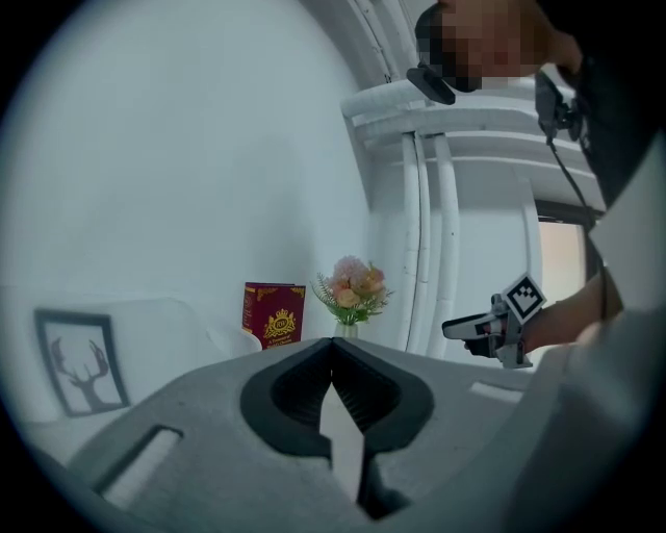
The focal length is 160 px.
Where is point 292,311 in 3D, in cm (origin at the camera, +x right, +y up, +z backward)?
(-11.3, -12.5, -41.7)

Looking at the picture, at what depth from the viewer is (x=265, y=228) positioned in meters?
0.380

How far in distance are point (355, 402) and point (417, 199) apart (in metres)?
0.870

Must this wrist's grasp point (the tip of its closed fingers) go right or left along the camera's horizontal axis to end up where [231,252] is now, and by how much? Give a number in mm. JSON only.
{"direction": "left", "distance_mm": 230}

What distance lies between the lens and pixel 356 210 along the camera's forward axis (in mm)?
854

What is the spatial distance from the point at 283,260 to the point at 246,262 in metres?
0.117

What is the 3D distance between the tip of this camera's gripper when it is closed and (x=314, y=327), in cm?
52.4

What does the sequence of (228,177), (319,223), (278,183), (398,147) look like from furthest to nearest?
(398,147)
(319,223)
(278,183)
(228,177)

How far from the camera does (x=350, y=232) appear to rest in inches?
31.38

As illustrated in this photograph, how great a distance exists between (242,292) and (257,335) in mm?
108

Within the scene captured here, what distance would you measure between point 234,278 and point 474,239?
112.3 centimetres

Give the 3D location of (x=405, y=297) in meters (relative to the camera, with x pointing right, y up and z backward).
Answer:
(0.340, -0.145, -0.702)

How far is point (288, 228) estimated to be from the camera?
447 mm

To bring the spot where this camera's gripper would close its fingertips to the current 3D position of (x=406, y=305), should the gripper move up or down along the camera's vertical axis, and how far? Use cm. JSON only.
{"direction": "down", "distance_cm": 13.1}

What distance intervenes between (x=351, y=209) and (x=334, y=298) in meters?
0.621

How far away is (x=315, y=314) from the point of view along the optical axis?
1.951ft

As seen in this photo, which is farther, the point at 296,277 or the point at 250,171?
the point at 296,277

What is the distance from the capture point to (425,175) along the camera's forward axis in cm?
69.8

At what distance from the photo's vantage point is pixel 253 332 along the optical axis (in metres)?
0.318

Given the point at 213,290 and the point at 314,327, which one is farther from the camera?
the point at 314,327

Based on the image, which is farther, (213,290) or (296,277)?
(296,277)

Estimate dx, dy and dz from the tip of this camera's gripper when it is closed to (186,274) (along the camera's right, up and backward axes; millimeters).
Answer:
(-279, 39, -118)

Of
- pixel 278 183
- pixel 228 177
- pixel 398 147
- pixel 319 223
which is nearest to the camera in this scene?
pixel 228 177

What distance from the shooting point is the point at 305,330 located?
1.767 ft

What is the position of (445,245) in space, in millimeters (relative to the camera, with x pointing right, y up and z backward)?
(511, 98, -626)

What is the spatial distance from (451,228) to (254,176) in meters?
0.787

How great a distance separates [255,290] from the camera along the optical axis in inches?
12.62
